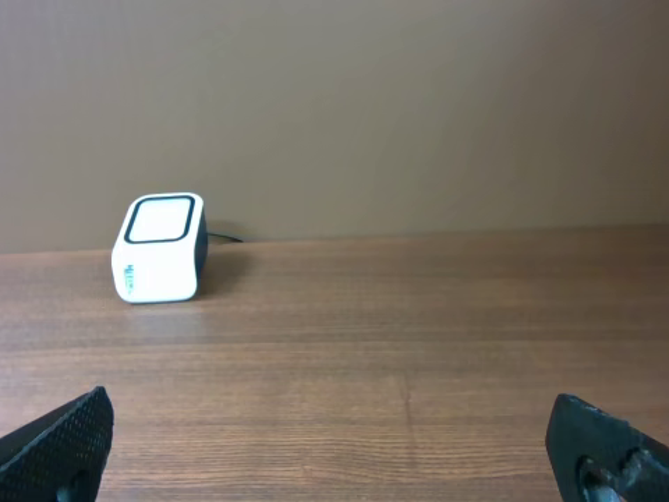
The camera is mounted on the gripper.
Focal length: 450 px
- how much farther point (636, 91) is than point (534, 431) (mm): 241
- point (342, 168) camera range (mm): 595
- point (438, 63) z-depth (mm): 542
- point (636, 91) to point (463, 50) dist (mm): 227
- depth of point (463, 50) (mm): 536
